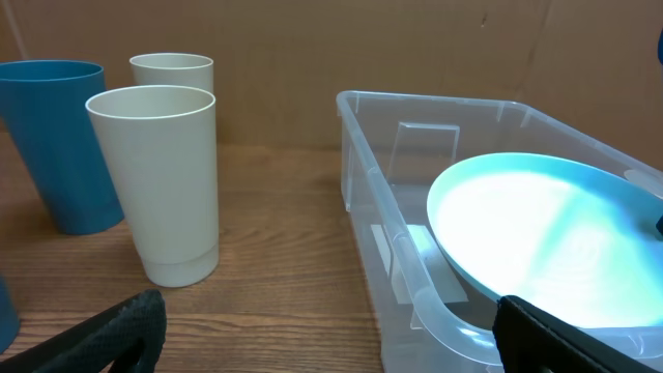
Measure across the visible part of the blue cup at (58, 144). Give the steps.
Actual size ≈ 17.8 cm
Edge pixels: (47, 60), (71, 234)
Apparent size = √((71 − 47)² + (234 − 60)²) = 176 px
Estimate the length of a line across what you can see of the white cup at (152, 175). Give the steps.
Actual size ≈ 17.6 cm
Edge pixels: (150, 86), (155, 282)
Apparent size = √((155 − 150)² + (282 − 86)²) = 196 px
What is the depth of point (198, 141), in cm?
25.2
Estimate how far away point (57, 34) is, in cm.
50.3
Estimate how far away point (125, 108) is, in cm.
27.6
